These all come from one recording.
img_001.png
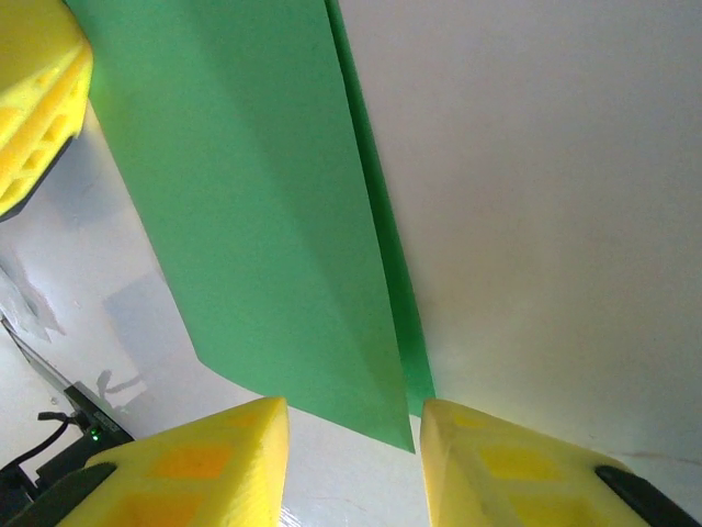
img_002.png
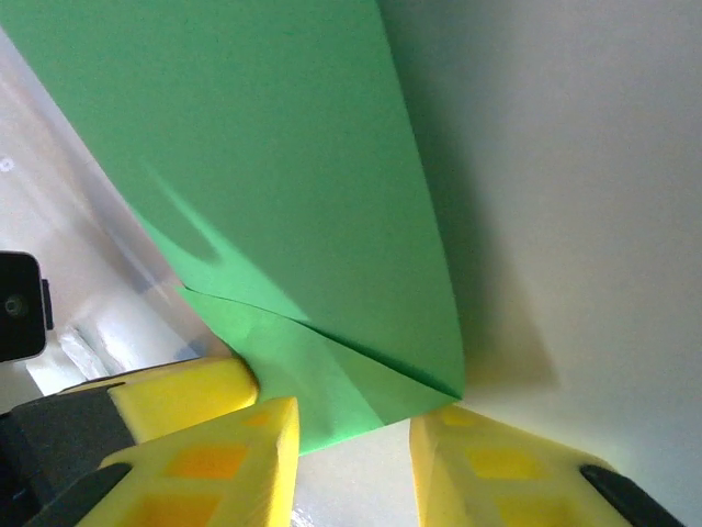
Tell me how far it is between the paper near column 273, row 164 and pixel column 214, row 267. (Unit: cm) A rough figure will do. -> About 5 centimetres
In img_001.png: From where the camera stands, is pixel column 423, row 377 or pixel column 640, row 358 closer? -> Pixel column 640, row 358
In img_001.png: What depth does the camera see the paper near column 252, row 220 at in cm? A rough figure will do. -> About 10 centimetres
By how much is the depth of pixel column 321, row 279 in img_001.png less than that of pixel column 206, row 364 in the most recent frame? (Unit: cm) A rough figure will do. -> 4 centimetres
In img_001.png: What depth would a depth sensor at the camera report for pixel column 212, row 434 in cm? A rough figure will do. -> About 7 centimetres
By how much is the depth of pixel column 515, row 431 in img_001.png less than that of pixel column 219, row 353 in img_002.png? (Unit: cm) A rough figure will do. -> 9 centimetres
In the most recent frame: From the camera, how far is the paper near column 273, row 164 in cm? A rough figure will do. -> About 9 centimetres
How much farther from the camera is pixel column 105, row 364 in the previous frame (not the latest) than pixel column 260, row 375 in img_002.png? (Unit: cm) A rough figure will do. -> 17 centimetres
